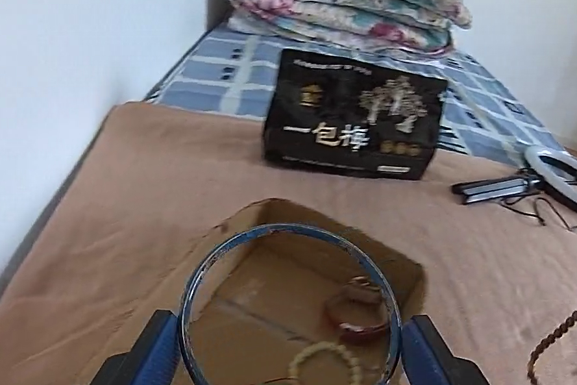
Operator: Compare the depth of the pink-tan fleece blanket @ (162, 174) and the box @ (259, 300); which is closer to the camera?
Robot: the box
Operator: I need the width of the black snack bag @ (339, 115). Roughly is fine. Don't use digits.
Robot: one hundred forty-eight millimetres
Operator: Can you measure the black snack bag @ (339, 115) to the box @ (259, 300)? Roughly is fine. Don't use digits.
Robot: two hundred sixty-six millimetres
